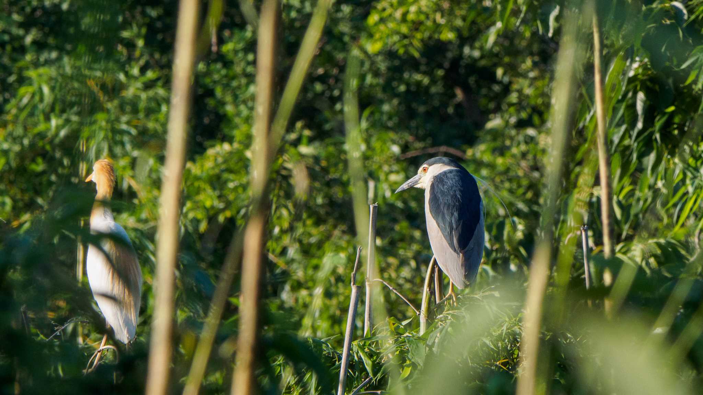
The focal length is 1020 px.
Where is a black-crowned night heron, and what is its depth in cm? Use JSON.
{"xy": [452, 217], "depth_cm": 301.8}
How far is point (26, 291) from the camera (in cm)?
122.3
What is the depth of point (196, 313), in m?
1.273
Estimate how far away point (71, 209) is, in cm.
121.7
